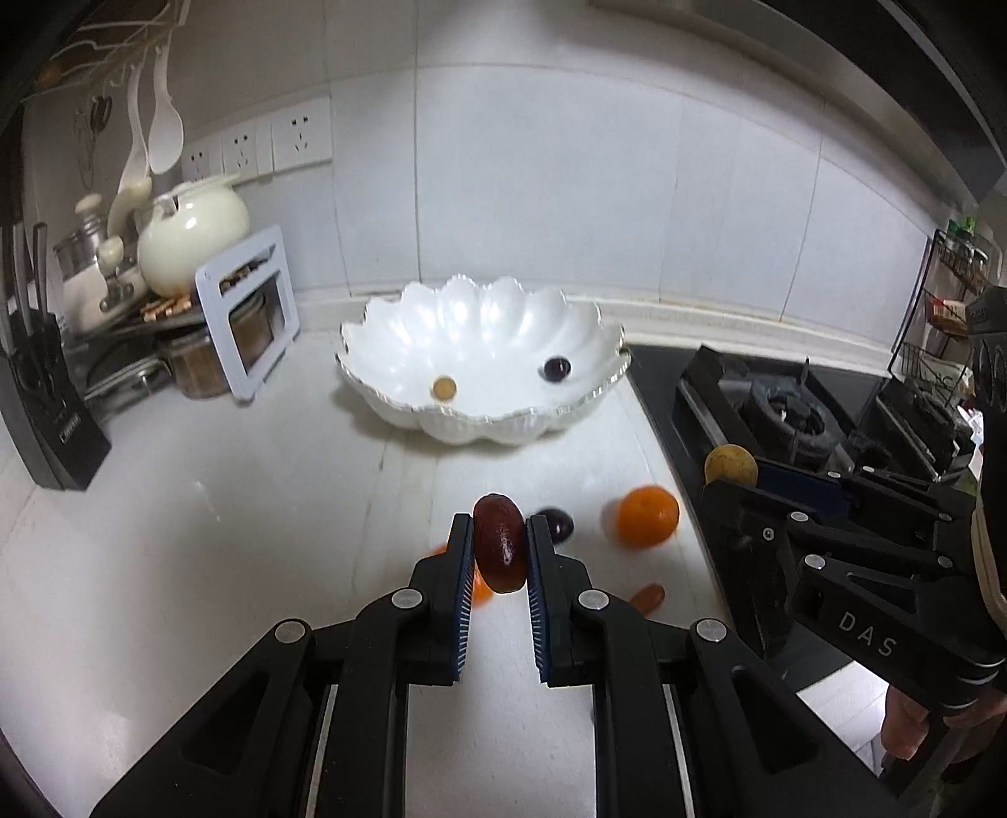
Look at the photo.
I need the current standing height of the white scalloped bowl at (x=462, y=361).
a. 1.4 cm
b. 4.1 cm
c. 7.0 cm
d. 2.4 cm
c
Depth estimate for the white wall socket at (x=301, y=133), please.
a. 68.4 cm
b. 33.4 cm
b
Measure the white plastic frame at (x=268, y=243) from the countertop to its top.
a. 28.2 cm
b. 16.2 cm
b
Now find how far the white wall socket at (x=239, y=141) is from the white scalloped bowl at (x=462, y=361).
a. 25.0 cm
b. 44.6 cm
b
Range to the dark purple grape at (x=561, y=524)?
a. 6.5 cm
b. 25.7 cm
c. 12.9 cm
b
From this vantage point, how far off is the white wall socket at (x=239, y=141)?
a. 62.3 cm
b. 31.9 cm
b
